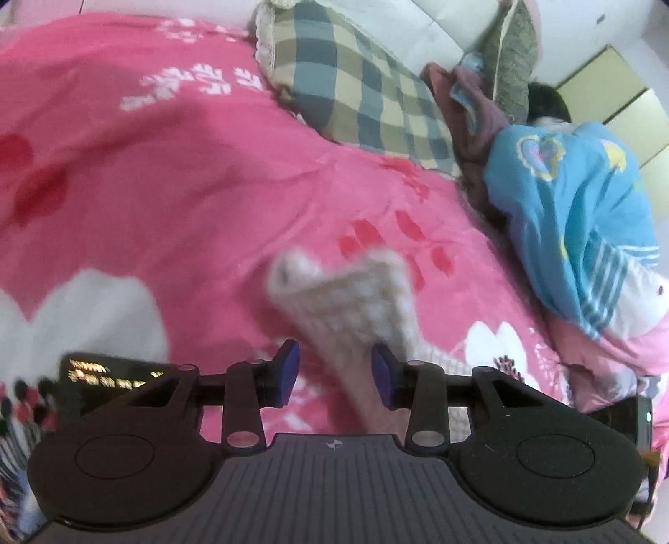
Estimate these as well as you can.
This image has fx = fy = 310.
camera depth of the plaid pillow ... 14.1 inches.
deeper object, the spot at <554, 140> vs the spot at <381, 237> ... The spot at <554, 140>.
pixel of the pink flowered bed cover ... <167, 176>
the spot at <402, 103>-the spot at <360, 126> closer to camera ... The spot at <360, 126>.
